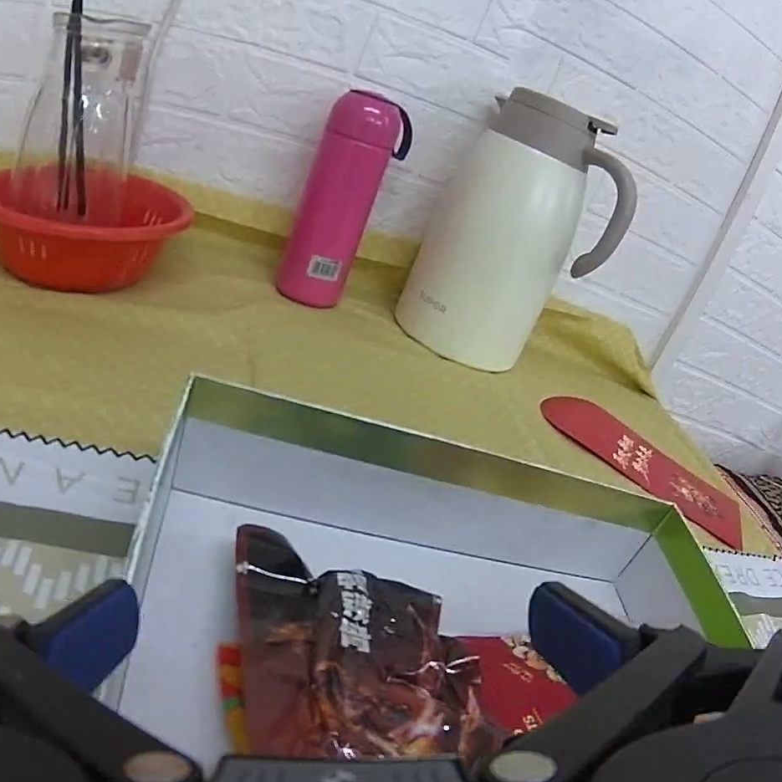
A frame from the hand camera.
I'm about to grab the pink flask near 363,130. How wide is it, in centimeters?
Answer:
6.0 cm.
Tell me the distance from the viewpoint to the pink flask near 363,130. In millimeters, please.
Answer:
478 mm.
